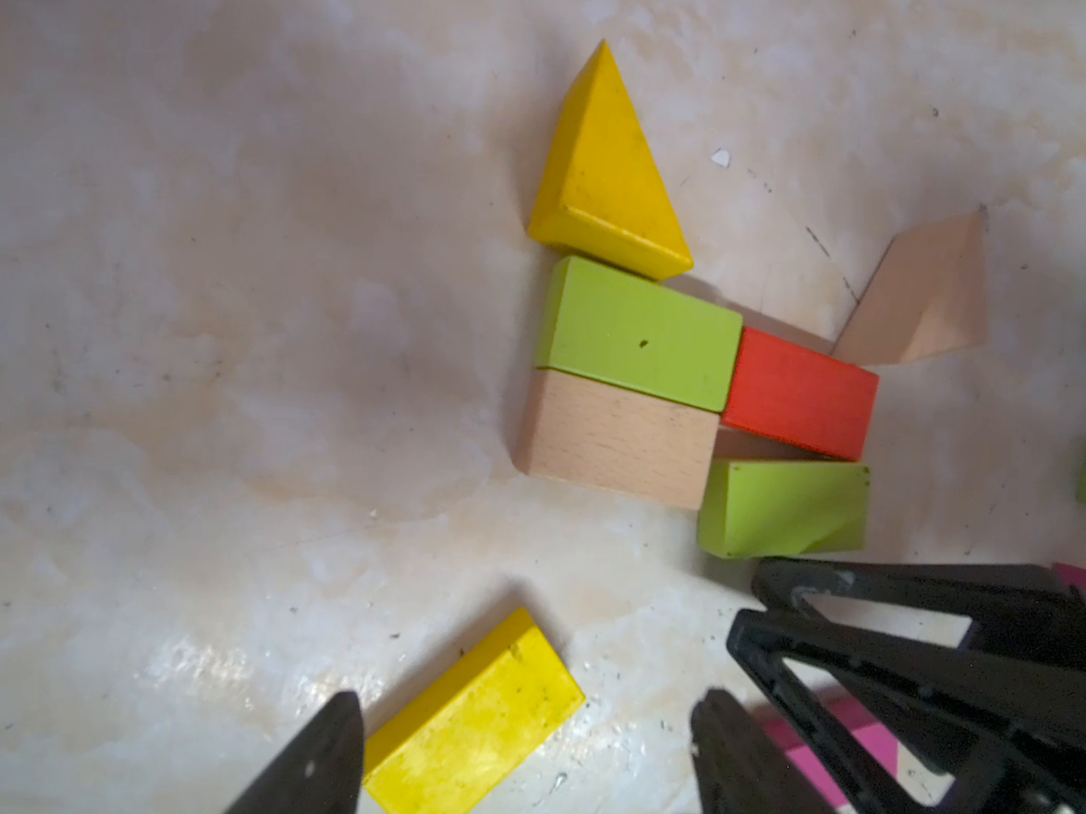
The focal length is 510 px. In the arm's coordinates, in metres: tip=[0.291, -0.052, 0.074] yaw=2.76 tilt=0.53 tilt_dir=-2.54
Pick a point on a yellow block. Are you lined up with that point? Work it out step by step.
Yellow block: pixel (476, 723)
Going straight down, the gripper lands at: (462, 599)
Offset right in the image ≈ 0.001 m
Offset up in the image ≈ -0.029 m
Image right, in the arm's axes = (cos(yaw), sin(yaw)) = (cos(2.76), sin(2.76)) = (-0.928, 0.372)
Image up, in the arm's axes = (-sin(yaw), cos(yaw)) = (-0.372, -0.928)
Move = offset right × image right + offset up × image up = 0.001 × (-0.928, 0.372) + (-0.029) × (-0.372, -0.928) = (0.010, 0.027) m
Goal = tip + move = (0.291, -0.052) + (0.010, 0.027) = (0.301, -0.025) m
Length of the move = √(0.010² + 0.027²) = 0.029 m
Lined up (within 0.02 m)? 0.029 ≥ 0.02, so no
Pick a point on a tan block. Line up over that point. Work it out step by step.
Tan block: pixel (608, 437)
Going straight down, the gripper lands at: (462, 599)
Offset right in the image ≈ 0.040 m
Offset up in the image ≈ 0.046 m
Image right, in the arm's axes = (cos(yaw), sin(yaw)) = (cos(2.76), sin(2.76)) = (-0.928, 0.372)
Image up, in the arm's axes = (-sin(yaw), cos(yaw)) = (-0.372, -0.928)
Move = offset right × image right + offset up × image up = 0.040 × (-0.928, 0.372) + 0.046 × (-0.372, -0.928) = (-0.054, -0.028) m
Goal = tip + move = (0.291, -0.052) + (-0.054, -0.028) = (0.237, -0.080) m
Length of the move = √((-0.054)² + (-0.028)²) = 0.061 m
Lined up before moving (within 0.02 m)? 0.061 ≥ 0.02, so no
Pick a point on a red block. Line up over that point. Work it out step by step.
Red block: pixel (801, 399)
Going straight down, the gripper lands at: (462, 599)
Offset right in the image ≈ 0.109 m
Offset up in the image ≈ 0.057 m
Image right, in the arm's axes = (cos(yaw), sin(yaw)) = (cos(2.76), sin(2.76)) = (-0.928, 0.372)
Image up, in the arm's axes = (-sin(yaw), cos(yaw)) = (-0.372, -0.928)
Move = offset right × image right + offset up × image up = 0.109 × (-0.928, 0.372) + 0.057 × (-0.372, -0.928) = (-0.122, -0.012) m
Goal = tip + move = (0.291, -0.052) + (-0.122, -0.012) = (0.169, -0.064) m
Length of the move = √((-0.122)² + (-0.012)²) = 0.123 m
Lined up before moving (within 0.02 m)? 0.123 ≥ 0.02, so no
